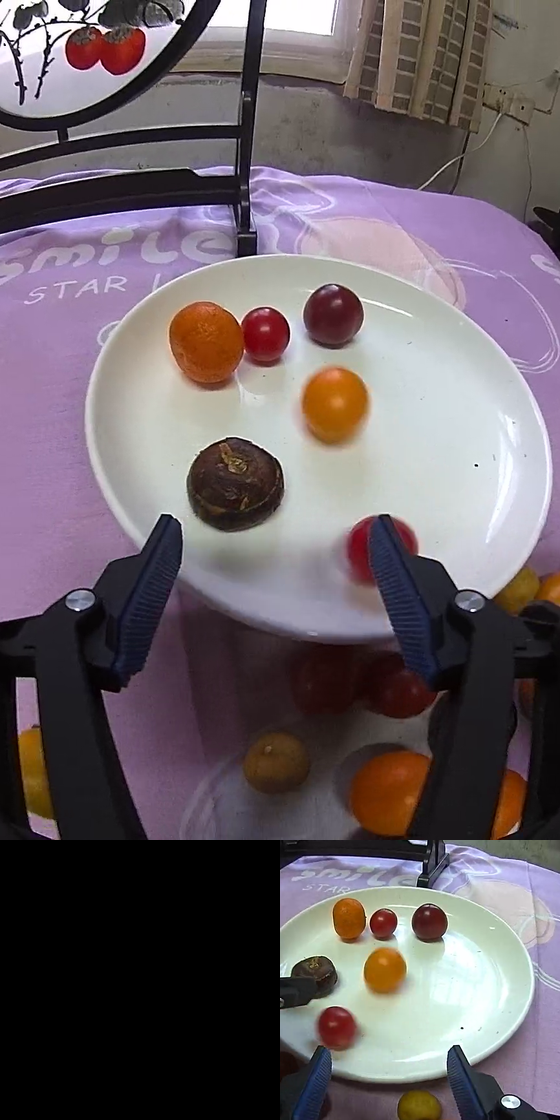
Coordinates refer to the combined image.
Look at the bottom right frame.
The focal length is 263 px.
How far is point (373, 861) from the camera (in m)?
0.466
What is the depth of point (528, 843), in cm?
78.7
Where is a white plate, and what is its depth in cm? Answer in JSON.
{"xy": [478, 1019], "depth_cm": 20.4}
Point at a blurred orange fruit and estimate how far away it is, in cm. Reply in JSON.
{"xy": [384, 970], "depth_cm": 22.0}
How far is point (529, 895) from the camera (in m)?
0.335
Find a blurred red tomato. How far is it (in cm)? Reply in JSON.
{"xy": [336, 1027], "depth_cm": 18.0}
